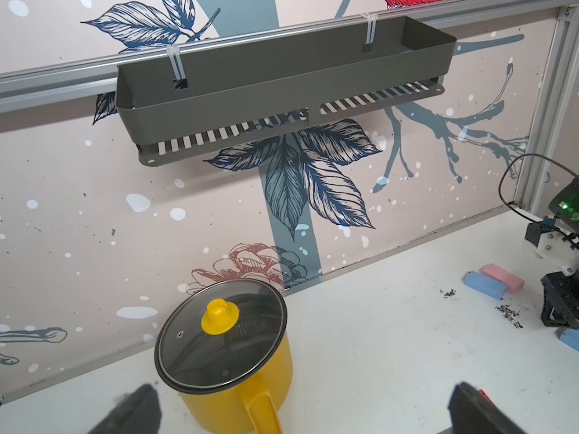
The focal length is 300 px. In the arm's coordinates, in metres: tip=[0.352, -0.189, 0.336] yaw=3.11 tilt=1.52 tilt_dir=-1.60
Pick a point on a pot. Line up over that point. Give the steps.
Pot: pixel (243, 394)
Where the gripper would land: below the picture
Offset right in the picture ≈ -0.090 m
Offset up in the picture ≈ 0.135 m
Picture right, in the arm's axes = (cos(yaw), sin(yaw)) = (cos(3.11), sin(3.11)) = (-1.000, 0.032)
Picture up, in the arm's axes = (-sin(yaw), cos(yaw)) = (-0.032, -1.000)
Move = offset right · picture right + offset up · picture up = -0.090 · (-1.000, 0.032) + 0.135 · (-0.032, -1.000) = (0.086, -0.138) m
Target = tip + move = (0.352, -0.189) + (0.086, -0.138) = (0.438, -0.327) m
Distance to move = √(0.086² + (-0.138)²) = 0.163 m
Lined up before the move (within 0.02 m)? 0.163 ≥ 0.02, so no
